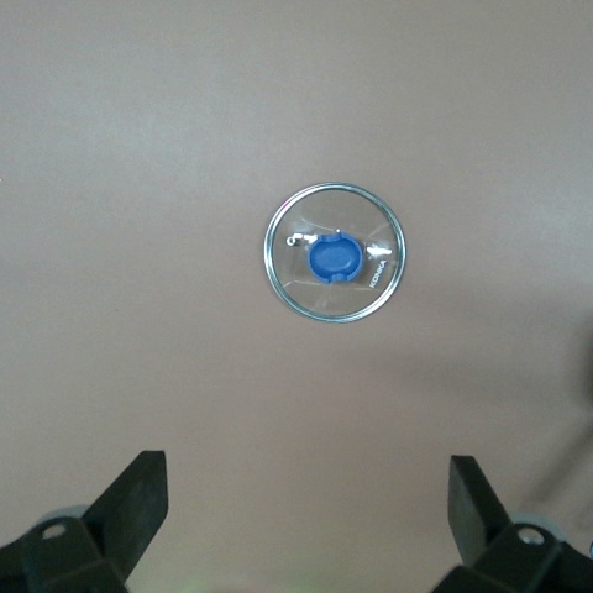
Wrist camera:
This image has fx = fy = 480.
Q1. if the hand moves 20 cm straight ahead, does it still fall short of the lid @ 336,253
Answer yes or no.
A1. Yes.

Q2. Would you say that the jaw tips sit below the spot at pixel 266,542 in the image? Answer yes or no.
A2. No.

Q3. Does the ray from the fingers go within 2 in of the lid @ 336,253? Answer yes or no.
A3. No.

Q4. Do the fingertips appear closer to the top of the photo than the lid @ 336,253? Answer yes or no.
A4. No.

